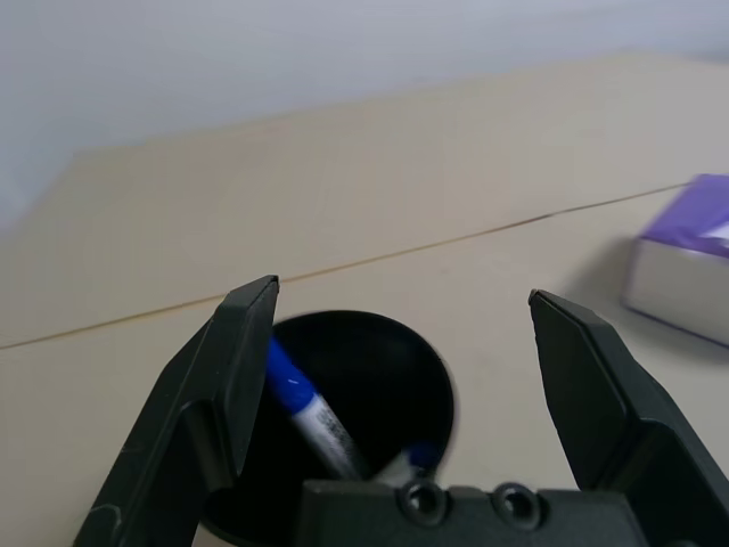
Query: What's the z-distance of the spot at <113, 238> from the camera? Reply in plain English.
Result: From the viewpoint of this photo, the spot at <113, 238> is 49.0 centimeters away.
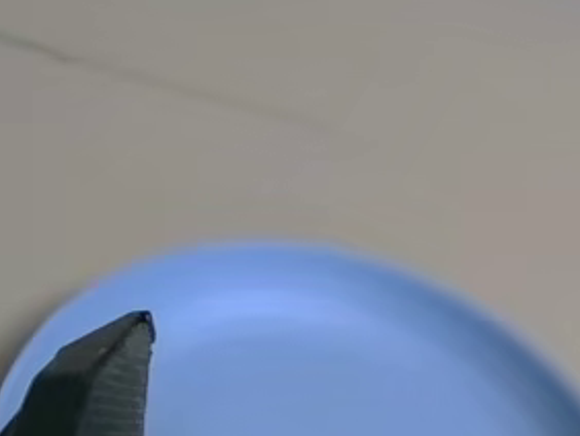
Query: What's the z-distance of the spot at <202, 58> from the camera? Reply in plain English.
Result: From the viewpoint of this photo, the spot at <202, 58> is 43.5 centimeters away.
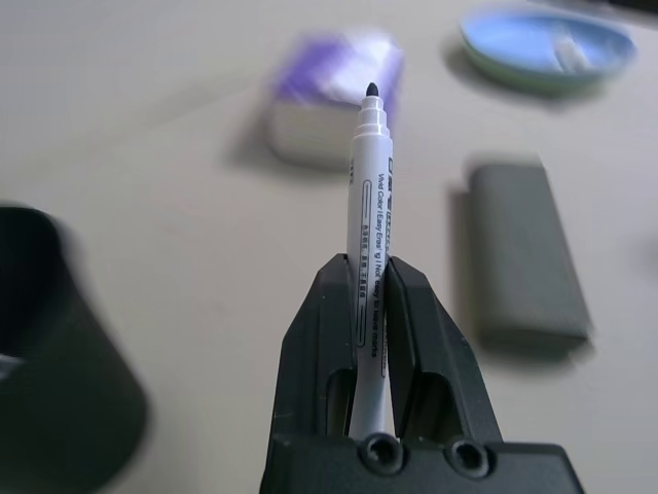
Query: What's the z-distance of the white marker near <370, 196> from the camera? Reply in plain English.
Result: From the viewpoint of this photo, the white marker near <370, 196> is 11.6 centimeters away.
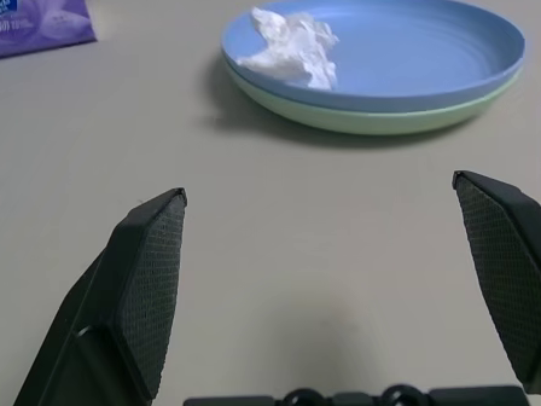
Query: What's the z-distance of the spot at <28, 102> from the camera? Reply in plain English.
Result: From the viewpoint of this photo, the spot at <28, 102> is 31.3 centimeters away.
